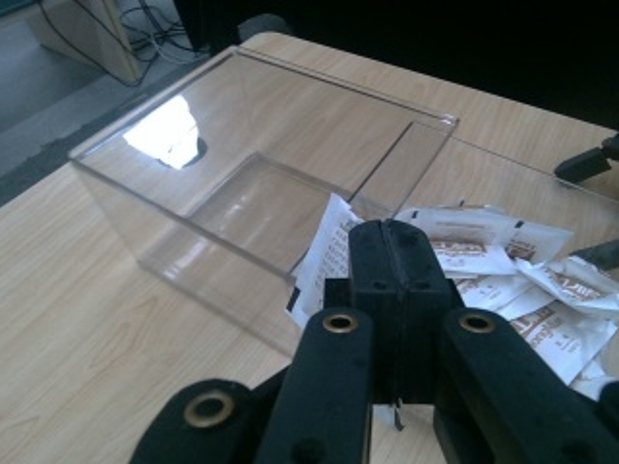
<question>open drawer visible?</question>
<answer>No</answer>
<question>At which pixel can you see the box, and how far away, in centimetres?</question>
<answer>(223, 126), 36.2 cm</answer>
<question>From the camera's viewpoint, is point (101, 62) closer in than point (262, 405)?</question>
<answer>No</answer>
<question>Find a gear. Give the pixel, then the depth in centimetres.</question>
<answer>Not found</answer>
